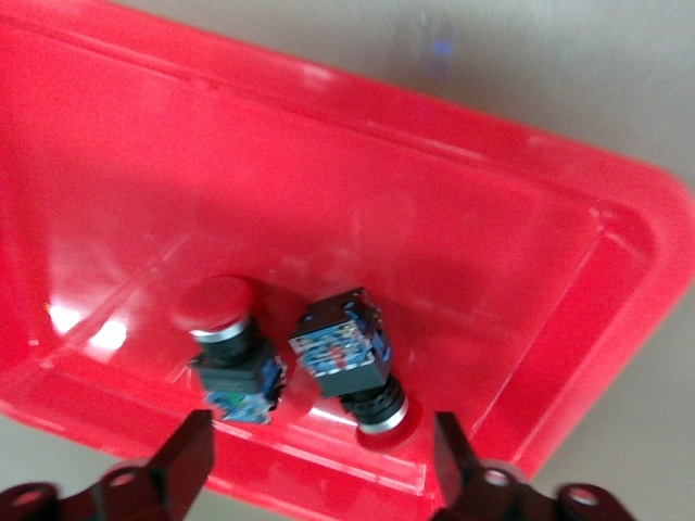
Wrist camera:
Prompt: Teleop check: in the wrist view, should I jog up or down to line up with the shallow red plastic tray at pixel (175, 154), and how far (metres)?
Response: up by 0.110 m

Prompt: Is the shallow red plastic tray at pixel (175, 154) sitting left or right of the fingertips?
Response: left

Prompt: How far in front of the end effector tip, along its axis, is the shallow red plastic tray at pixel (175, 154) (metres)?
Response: 0.037 m

